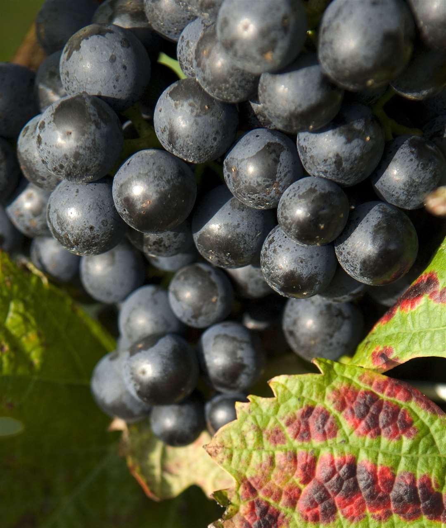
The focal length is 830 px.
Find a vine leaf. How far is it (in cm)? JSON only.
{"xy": [170, 465], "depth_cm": 18.3}
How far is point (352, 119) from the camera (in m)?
0.129
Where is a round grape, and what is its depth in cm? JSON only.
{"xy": [79, 139], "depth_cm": 13.2}
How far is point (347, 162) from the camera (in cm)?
13.0
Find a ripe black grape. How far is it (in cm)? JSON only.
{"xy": [377, 244], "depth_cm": 13.4}
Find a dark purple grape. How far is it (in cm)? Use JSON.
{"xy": [105, 65], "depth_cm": 13.5}
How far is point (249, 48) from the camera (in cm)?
11.9
